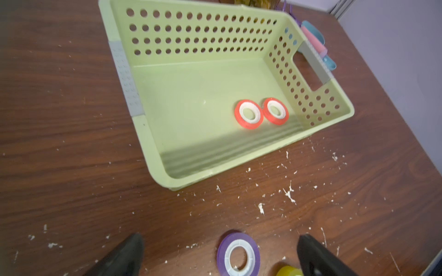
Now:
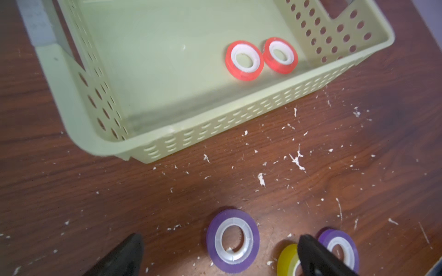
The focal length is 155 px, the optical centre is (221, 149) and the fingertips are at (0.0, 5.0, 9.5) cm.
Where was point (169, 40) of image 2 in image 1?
[193, 96]
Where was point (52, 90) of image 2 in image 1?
[141, 146]
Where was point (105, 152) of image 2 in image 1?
[171, 186]
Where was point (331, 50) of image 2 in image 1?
[312, 111]
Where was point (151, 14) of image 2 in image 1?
[181, 76]
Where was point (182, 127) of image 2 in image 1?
[217, 170]
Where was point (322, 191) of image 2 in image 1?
[309, 221]
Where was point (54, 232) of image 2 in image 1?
[97, 245]
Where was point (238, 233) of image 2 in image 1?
[242, 254]
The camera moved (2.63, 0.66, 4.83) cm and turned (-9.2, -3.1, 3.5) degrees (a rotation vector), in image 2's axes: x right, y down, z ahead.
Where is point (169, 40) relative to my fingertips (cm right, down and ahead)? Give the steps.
Same point in image 1: (193, 96)
Lens distortion: small, but non-square pixels can throw off triangulation
Estimated depth ≈ 19.3 cm
Right of the camera ≈ -6.5 cm
Down from the camera ≈ -12.7 cm
Offset = (right, down, depth) − fingertips = (-6.5, -12.7, 19.3) − (0.0, 5.0, 9.5) = (-6.5, -17.7, 9.8) cm
Between the fingers? no
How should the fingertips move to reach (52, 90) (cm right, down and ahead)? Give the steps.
Same point in image 1: (141, 146)
Lens distortion: small
With the camera's turn undone = (141, 146) rotated by (9.2, 3.1, -3.5) degrees = (150, 126)
Parallax in x = 150 − 52 = 98 px
Pixels from centre = 150 − 221 = -71 px
Depth = (focal length × move right − pixels from centre × move ahead) / parallax = (155 × 2.63 − (-71) × 4.83) / 98 = (407.65 − (-342.93)) / 98 = 750.58 / 98 = 7.7 cm
Right of the camera ≈ -8.4 cm
Down from the camera ≈ -2.7 cm
Offset = (right, down, depth) − fingertips = (-8.4, -2.7, 7.7) − (0.0, 5.0, 9.5) = (-8.4, -7.7, -1.8) cm
Between the fingers? no
